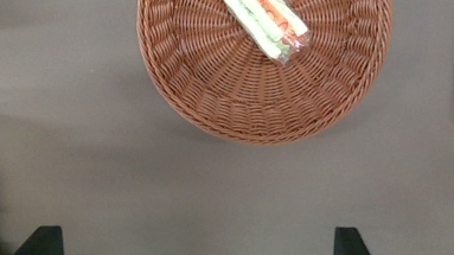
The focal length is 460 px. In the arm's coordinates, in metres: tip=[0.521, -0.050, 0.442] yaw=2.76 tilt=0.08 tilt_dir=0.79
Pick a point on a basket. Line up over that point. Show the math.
Basket: pixel (176, 50)
Spot straight below the gripper: (235, 48)
Error right in the image ≈ -0.075 m
Error up in the image ≈ -0.002 m
Image right, in the arm's axes = (cos(yaw), sin(yaw)) = (cos(2.76), sin(2.76)) = (-0.928, 0.372)
Image up, in the arm's axes = (-sin(yaw), cos(yaw)) = (-0.372, -0.928)
Move = error right × image right + error up × image up = -0.075 × (-0.928, 0.372) + (-0.002) × (-0.372, -0.928) = (0.070, -0.026) m
Goal = tip + move = (0.521, -0.050) + (0.070, -0.026) = (0.591, -0.076) m
Length of the move = √(0.070² + (-0.026)²) = 0.075 m
Lined up already (within 0.02 m)? 0.075 ≥ 0.02, so no
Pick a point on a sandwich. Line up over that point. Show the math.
Sandwich: pixel (257, 1)
Spot straight below the gripper: (235, 48)
Error right in the image ≈ 0.027 m
Error up in the image ≈ 0.061 m
Image right, in the arm's axes = (cos(yaw), sin(yaw)) = (cos(2.76), sin(2.76)) = (-0.928, 0.372)
Image up, in the arm's axes = (-sin(yaw), cos(yaw)) = (-0.372, -0.928)
Move = error right × image right + error up × image up = 0.027 × (-0.928, 0.372) + 0.061 × (-0.372, -0.928) = (-0.048, -0.047) m
Goal = tip + move = (0.521, -0.050) + (-0.048, -0.047) = (0.473, -0.097) m
Length of the move = √((-0.048)² + (-0.047)²) = 0.067 m
Lined up already (within 0.02 m)? 0.067 ≥ 0.02, so no
